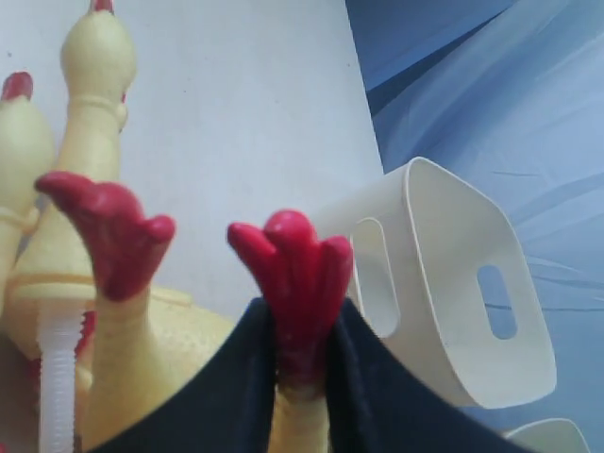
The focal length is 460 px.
Q1. Work out which of the surface at (x=155, y=324) and the surface at (x=276, y=352) is closer to the camera.
A. the surface at (x=276, y=352) B. the surface at (x=155, y=324)
A1. A.

Q2. Work out which of the surface at (x=495, y=188) and the surface at (x=98, y=97) is closer to the camera.
A. the surface at (x=98, y=97) B. the surface at (x=495, y=188)
A2. A.

Q3. Work out which of the surface at (x=420, y=58) and the surface at (x=527, y=80) is closer to the camera.
A. the surface at (x=420, y=58) B. the surface at (x=527, y=80)
A3. B.

